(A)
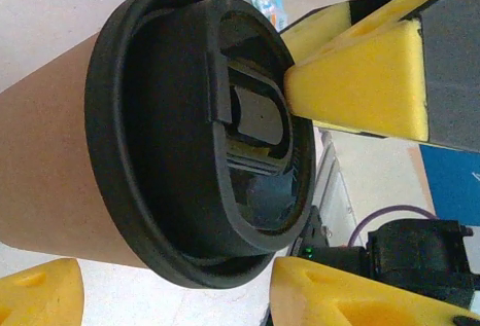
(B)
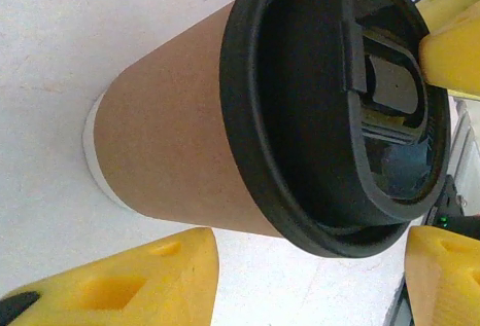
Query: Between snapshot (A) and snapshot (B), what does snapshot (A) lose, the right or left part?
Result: left
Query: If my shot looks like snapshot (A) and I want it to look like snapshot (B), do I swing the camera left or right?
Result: left
